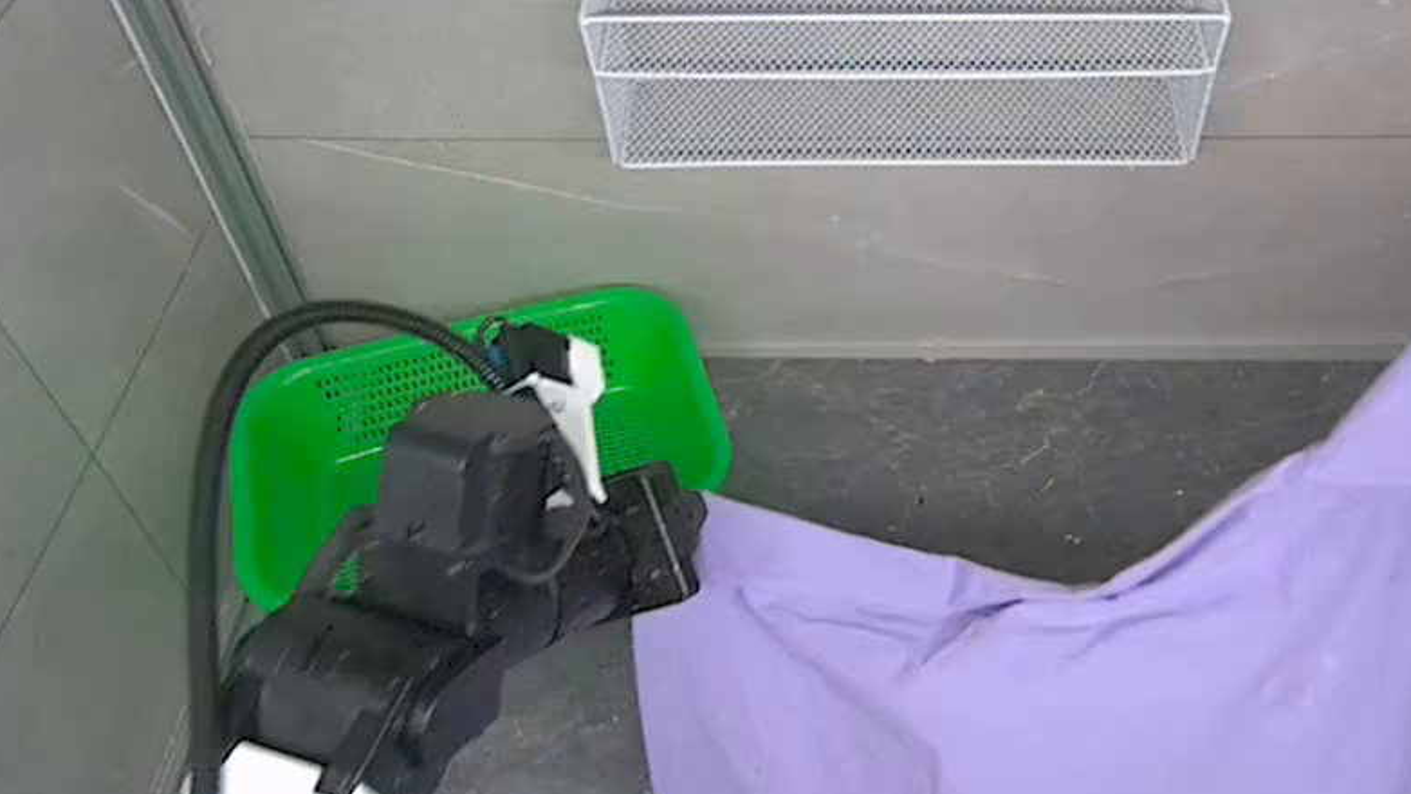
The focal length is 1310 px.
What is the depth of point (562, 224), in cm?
114.2
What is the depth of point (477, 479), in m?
0.509
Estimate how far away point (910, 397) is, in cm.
119.9
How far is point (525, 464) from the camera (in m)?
0.525
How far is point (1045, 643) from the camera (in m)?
0.699
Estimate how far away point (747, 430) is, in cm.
119.7
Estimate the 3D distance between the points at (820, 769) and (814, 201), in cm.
56.5
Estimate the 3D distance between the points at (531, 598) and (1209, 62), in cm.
59.9
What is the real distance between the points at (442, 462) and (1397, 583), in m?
0.482
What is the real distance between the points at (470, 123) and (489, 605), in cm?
65.6
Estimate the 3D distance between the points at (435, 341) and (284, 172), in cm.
65.0
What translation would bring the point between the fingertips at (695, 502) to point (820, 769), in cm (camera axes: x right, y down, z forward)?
6.7, 15.1, 2.3
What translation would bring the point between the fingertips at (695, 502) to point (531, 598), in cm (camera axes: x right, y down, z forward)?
-4.6, 3.7, -16.0
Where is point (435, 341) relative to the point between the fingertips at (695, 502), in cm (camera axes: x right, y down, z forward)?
-9.4, -7.4, -14.1
